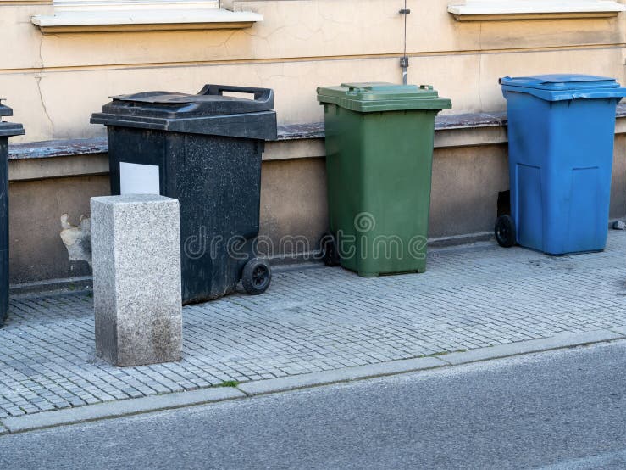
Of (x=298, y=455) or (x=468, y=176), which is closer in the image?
(x=298, y=455)

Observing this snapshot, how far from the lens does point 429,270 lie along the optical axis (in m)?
8.30

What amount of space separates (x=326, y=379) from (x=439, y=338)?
3.32ft

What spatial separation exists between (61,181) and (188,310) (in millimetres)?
1349

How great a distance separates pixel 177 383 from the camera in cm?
550

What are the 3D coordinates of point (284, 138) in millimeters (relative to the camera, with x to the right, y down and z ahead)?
(-216, -723, 8086)

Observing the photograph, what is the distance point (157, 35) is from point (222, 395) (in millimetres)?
3450

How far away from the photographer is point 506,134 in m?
9.20

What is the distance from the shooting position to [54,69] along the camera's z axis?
7.50 metres

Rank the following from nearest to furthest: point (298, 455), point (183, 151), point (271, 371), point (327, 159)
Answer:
point (298, 455) < point (271, 371) < point (183, 151) < point (327, 159)

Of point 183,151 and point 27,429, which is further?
point 183,151

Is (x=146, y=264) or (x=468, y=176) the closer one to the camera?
(x=146, y=264)

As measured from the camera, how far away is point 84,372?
569cm

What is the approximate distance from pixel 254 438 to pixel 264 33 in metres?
4.24

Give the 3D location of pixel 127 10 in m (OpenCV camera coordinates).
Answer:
(-1.36, -1.64, 7.89)

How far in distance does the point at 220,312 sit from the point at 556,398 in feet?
8.03

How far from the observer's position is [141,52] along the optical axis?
7819 mm

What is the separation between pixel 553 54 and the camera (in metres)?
9.67

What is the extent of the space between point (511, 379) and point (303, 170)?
3183 millimetres

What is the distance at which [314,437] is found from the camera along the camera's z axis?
4848 millimetres

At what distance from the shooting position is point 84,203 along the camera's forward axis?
298 inches

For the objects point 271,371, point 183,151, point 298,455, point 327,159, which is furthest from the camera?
point 327,159

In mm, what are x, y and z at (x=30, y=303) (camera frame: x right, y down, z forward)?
(-1905, 459, 7244)
